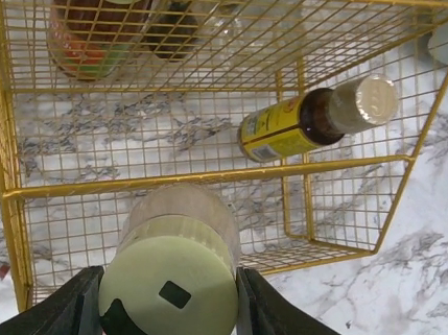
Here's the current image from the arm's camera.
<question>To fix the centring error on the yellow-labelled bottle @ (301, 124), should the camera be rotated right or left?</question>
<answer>right</answer>
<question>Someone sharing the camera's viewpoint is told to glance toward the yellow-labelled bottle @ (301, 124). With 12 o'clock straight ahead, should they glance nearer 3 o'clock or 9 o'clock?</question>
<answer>3 o'clock</answer>
